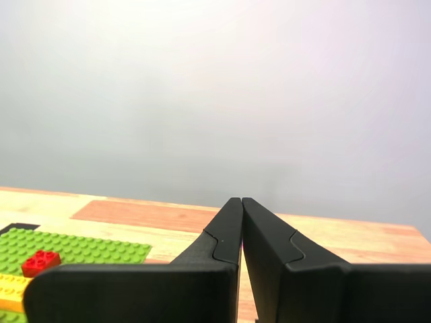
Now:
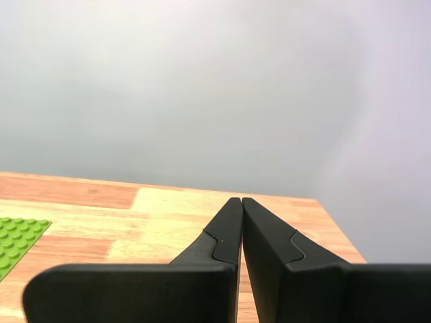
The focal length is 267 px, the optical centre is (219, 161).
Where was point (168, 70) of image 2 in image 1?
[241, 92]
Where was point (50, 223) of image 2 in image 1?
[150, 247]
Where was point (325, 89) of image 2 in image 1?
[414, 96]
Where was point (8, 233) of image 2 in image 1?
[120, 256]
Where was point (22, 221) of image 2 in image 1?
[129, 244]
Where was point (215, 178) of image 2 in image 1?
[290, 196]
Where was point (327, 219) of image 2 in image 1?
out of view
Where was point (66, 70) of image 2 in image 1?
[151, 101]
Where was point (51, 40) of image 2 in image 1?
[140, 77]
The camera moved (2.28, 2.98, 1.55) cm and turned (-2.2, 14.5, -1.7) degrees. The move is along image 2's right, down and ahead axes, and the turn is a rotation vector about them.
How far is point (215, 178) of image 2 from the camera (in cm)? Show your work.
In image 1: (290, 196)
Lens distortion: small
With the camera's turn undone = (290, 196) rotated by (2.2, -14.5, 1.7) degrees = (220, 186)
Parallax in y = 186 - 178 = 8 px, too small to triangulate
Estimated depth ≈ 106.7 cm
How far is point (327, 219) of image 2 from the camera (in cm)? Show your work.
In image 1: out of view, so can't triangulate
Estimated depth ≈ 49.7 cm
